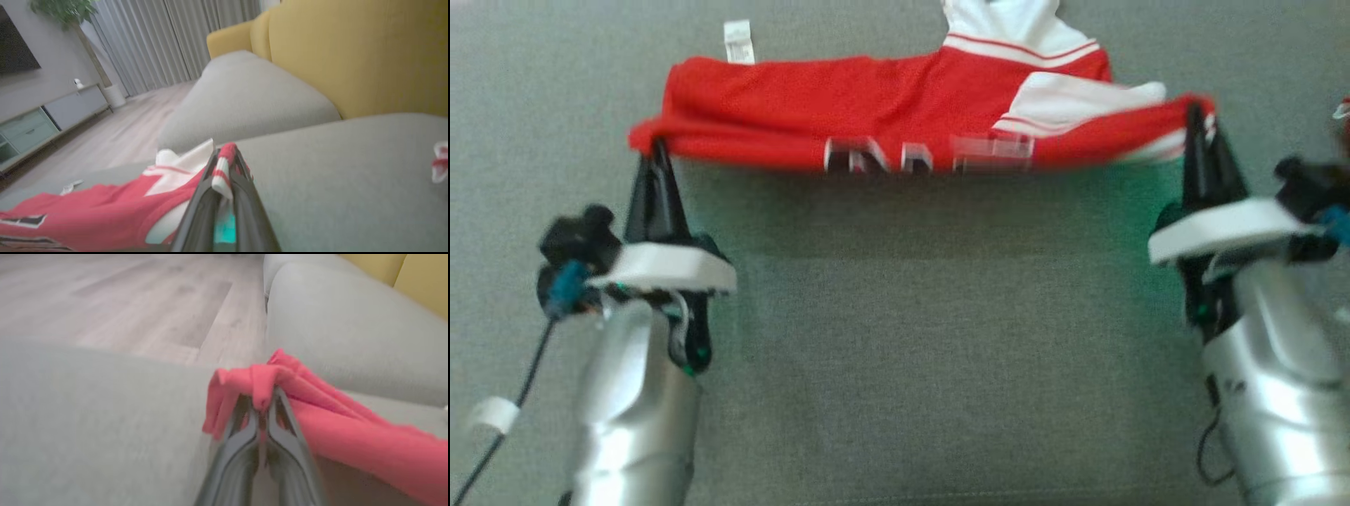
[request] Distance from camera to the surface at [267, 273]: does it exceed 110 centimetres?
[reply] Yes
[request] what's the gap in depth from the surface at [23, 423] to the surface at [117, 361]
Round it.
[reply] Roughly 10 centimetres
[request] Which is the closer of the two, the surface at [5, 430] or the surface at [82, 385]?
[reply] The surface at [5, 430]
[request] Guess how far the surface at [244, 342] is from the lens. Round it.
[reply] Roughly 129 centimetres
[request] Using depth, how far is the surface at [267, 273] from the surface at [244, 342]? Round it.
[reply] Roughly 76 centimetres
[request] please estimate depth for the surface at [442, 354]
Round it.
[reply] Roughly 53 centimetres
